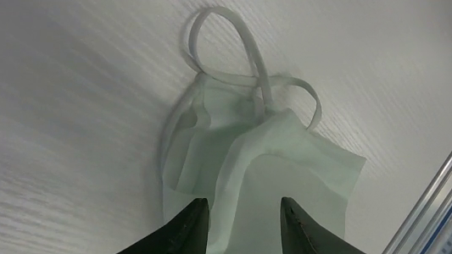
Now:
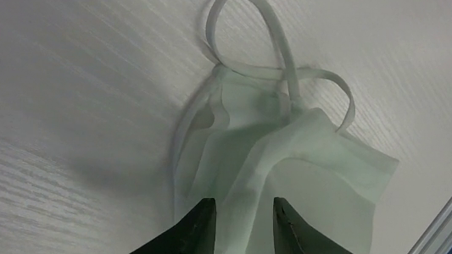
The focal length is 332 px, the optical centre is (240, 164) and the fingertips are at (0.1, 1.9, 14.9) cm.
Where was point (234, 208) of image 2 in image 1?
[219, 201]
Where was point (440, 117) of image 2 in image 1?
[404, 121]
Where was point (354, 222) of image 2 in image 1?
[329, 216]
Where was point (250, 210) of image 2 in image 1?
[232, 201]
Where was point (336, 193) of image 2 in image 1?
[310, 189]
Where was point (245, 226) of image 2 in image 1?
[228, 216]
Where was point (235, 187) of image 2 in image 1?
[218, 182]
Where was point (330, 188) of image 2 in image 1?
[304, 184]
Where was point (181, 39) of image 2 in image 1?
[168, 51]
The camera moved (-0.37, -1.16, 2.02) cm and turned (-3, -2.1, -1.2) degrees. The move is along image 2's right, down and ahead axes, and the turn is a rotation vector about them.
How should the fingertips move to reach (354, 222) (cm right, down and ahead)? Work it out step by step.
Match in image 1: (329, 216)
Lens distortion: small
With the camera's turn undone = (329, 216) rotated by (3, 2.1, 1.2) degrees = (341, 201)
Shift in y = 201 - 222 = -21 px
Pixels from centre = 201 - 164 = 37 px
Depth = (focal length * move down - pixels from centre * move ahead) / shift = (332 * (-1.16) - 37 * 2.02) / (-21) = (-385.12 - 74.74) / (-21) = -459.86 / (-21) = 21.9 cm
Right of the camera = (x - centre x) * depth / focal length = (354 - 240) * 21.9 / 332 = 7.5 cm
Down from the camera = (y - centre y) * depth / focal length = (222 - 164) * 21.9 / 332 = 3.8 cm
From the fingertips = (right, down, depth) - fingertips = (7.5, 3.8, 21.9) - (0.1, 1.9, 14.9) = (7.4, 1.9, 7.0) cm
Between the fingers? no
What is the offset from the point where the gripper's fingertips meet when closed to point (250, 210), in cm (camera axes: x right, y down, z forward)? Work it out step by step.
Match in image 1: (232, 201)
Lens distortion: small
With the camera's turn undone = (232, 201) rotated by (3, 2.1, 1.2) degrees = (244, 183)
Shift in y = 183 - 210 = -27 px
Pixels from centre = 183 - 164 = 19 px
Depth = (focal length * move down - pixels from centre * move ahead) / shift = (332 * (-1.16) - 19 * 2.02) / (-27) = (-385.12 - 38.38) / (-27) = -423.5 / (-27) = 15.7 cm
Right of the camera = (x - centre x) * depth / focal length = (250 - 240) * 15.7 / 332 = 0.5 cm
Down from the camera = (y - centre y) * depth / focal length = (210 - 164) * 15.7 / 332 = 2.2 cm
From the fingertips = (right, down, depth) - fingertips = (0.5, 2.2, 15.7) - (0.1, 1.9, 14.9) = (0.4, 0.3, 0.8) cm
Between the fingers? yes
